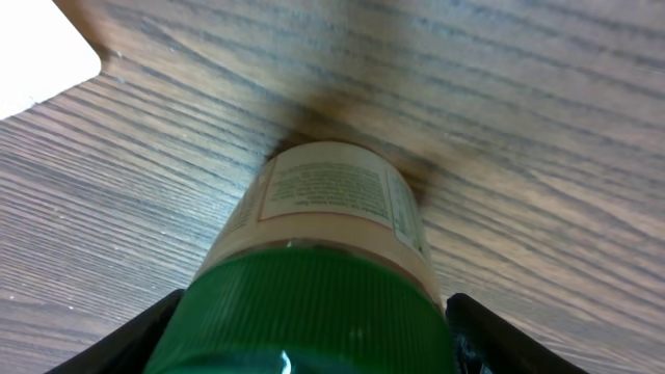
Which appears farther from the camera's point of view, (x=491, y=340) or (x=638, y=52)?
(x=638, y=52)

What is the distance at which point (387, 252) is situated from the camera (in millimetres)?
73

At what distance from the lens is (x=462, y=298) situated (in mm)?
87

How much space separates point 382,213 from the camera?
0.085m

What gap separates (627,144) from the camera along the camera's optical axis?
0.115 m

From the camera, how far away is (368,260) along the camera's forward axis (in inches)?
2.68

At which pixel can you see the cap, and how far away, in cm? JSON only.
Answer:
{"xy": [301, 301], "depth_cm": 5.8}

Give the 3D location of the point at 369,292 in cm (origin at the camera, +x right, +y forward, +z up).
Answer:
(0.7, 6.2, -2.0)

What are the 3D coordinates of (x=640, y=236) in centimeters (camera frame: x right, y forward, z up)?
(12.2, 13.1, -2.0)

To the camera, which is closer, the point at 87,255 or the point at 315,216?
the point at 315,216

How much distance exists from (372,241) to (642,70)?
10.4cm

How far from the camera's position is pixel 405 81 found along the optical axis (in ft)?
0.363

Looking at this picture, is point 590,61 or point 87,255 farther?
point 87,255

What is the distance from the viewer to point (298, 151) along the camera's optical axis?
0.379 feet

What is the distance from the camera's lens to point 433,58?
10.7cm

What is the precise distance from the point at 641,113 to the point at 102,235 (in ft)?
0.715

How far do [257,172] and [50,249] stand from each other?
0.118 m

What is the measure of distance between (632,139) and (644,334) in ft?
0.341
